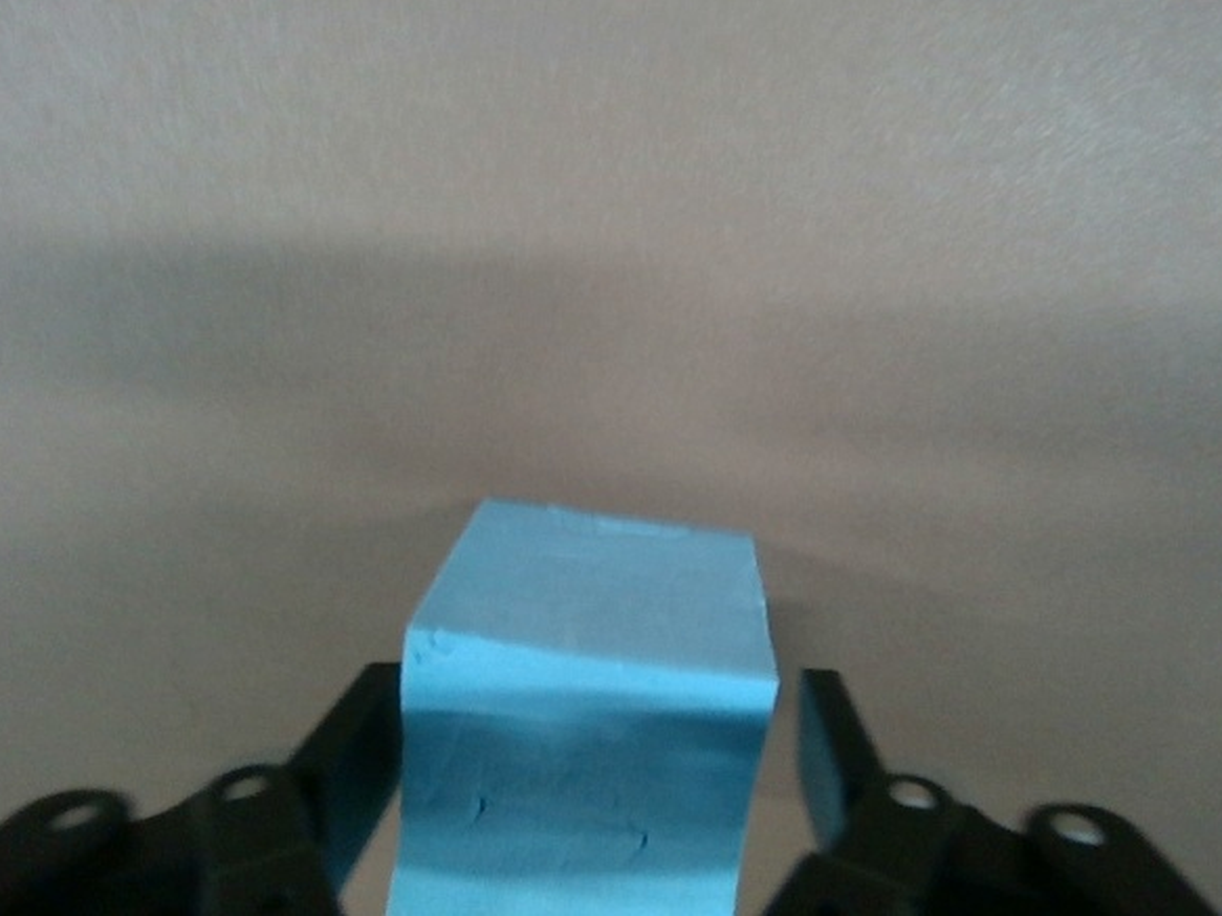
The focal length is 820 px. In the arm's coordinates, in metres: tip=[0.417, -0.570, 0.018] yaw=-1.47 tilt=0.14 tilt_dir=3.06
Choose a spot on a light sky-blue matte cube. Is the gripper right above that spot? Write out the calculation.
Light sky-blue matte cube: pixel (585, 738)
Going straight down, the gripper lands at: (603, 729)
Offset right in the picture ≈ 0.000 m
Offset up in the picture ≈ 0.020 m
Picture right, in the arm's axes = (cos(yaw), sin(yaw)) = (cos(-1.47), sin(-1.47)) = (0.101, -0.995)
Picture up, in the arm's axes = (-sin(yaw), cos(yaw)) = (0.995, 0.101)
Move = offset right · picture right + offset up · picture up = 0.000 · (0.101, -0.995) + 0.020 · (0.995, 0.101) = (0.020, 0.002) m
New position = tip + move = (0.417, -0.570) + (0.020, 0.002) = (0.437, -0.568) m
Length of the move = √(0.020² + 0.002²) = 0.02010 m
Lined up (within 0.02 m)? 0.02010 ≥ 0.02, so no
